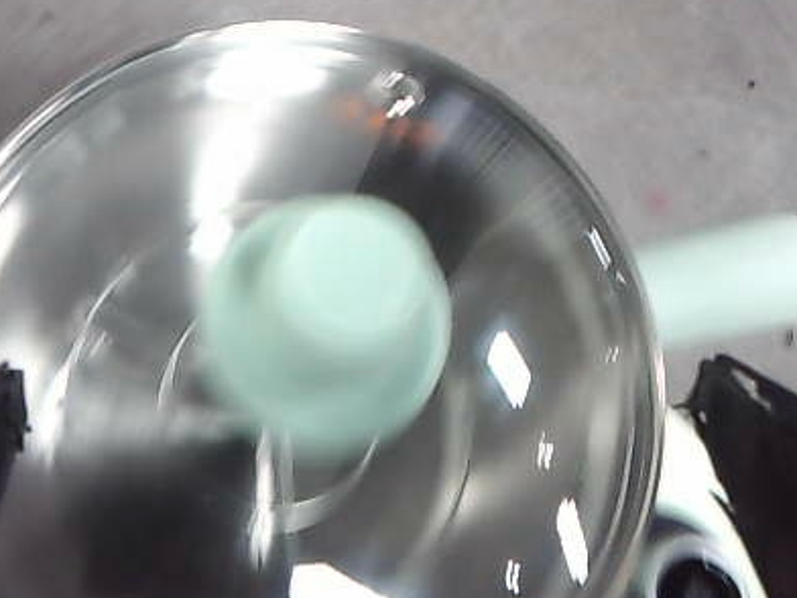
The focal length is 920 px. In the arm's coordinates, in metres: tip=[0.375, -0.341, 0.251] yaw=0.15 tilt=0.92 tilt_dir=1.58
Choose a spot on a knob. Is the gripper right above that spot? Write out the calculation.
Knob: at (326, 320)
Where the gripper would land: (293, 531)
Error right in the picture ≈ -0.002 m
Error up in the picture ≈ 0.021 m
Picture right, in the arm's axes = (cos(yaw), sin(yaw)) = (cos(0.15), sin(0.15)) = (0.989, 0.149)
Picture up, in the arm's axes = (-sin(yaw), cos(yaw)) = (-0.149, 0.989)
Move = error right × picture right + error up × picture up = -0.002 × (0.989, 0.149) + 0.021 × (-0.149, 0.989) = (-0.005, 0.020) m
Target = tip + move = (0.375, -0.341) + (-0.005, 0.020) = (0.370, -0.321) m
Length of the move = √((-0.005)² + 0.020²) = 0.021 m
Lined up (within 0.02 m)? 0.021 ≥ 0.02, so no
